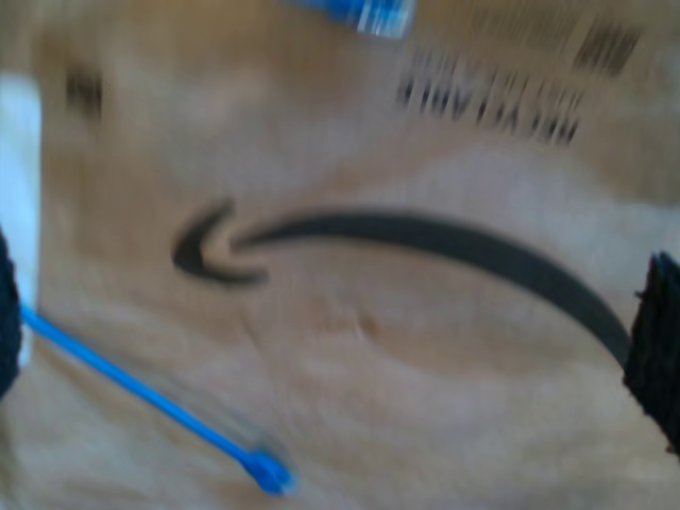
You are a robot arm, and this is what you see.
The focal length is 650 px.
estimated depth of the plug at <266, 468> (centimeters): 38.1
spatial distance the plug at <266, 468> to the surface at <11, 39> (centimeters): 28.2
the surface at <142, 199> camera range (centimeters): 37.6
measured depth of the surface at <428, 84> (centimeters): 35.7
